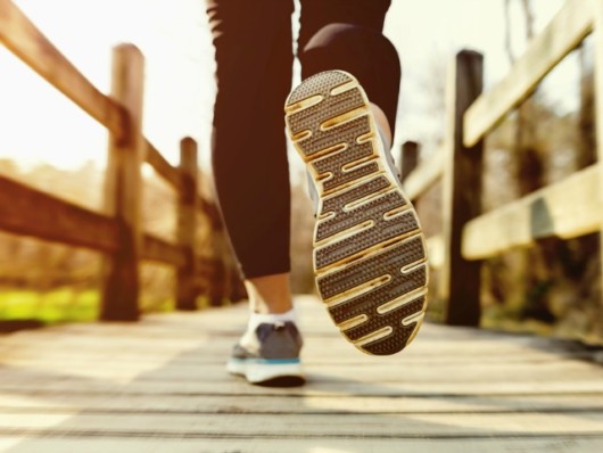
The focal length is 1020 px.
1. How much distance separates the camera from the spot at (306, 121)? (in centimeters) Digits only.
103.9
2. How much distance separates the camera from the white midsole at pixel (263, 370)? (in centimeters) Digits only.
116.7
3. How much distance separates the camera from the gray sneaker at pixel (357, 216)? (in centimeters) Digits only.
100.7
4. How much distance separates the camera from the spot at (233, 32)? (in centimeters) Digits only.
117.5
